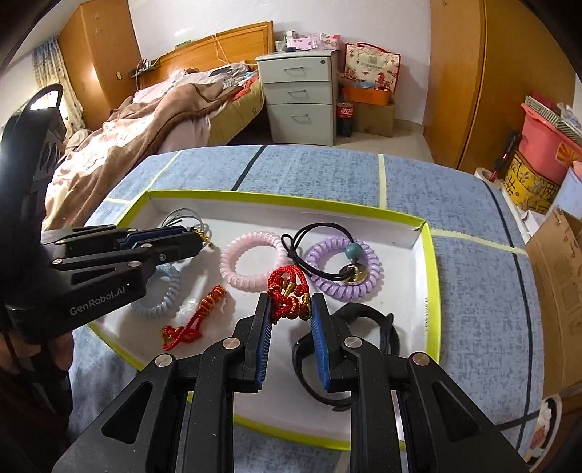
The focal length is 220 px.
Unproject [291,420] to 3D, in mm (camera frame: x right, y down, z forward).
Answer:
(1, 103, 101)

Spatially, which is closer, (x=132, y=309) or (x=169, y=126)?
(x=132, y=309)

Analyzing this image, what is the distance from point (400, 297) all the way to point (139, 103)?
197.4cm

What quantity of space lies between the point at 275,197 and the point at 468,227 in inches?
7.38

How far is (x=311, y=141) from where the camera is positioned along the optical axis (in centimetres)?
123.2

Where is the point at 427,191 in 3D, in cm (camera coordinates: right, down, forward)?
(14.6, -5.7, 20.1)

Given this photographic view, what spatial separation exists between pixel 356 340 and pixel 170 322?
5.41 inches

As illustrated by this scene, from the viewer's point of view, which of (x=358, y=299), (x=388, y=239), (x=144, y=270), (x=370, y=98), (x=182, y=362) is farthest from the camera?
(x=370, y=98)

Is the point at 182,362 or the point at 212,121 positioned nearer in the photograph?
the point at 182,362

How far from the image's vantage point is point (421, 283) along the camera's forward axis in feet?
0.43

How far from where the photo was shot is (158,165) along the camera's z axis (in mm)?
310

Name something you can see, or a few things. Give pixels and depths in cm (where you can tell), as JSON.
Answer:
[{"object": "purple spiral hair tie", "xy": [347, 291]}, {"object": "tray", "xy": [433, 291], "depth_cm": 11.2}, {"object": "black wristband", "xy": [364, 328], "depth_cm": 13.2}, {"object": "pale blue spiral hair tie", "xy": [160, 295]}, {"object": "red knotted cord", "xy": [193, 324]}, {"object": "pink spiral hair tie", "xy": [251, 266]}]

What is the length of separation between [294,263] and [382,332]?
75 mm

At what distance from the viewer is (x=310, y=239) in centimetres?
17.7

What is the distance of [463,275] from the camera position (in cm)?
14.1

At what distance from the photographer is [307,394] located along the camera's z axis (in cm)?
11.0

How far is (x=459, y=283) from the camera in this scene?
0.14m

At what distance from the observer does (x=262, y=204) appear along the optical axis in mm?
180
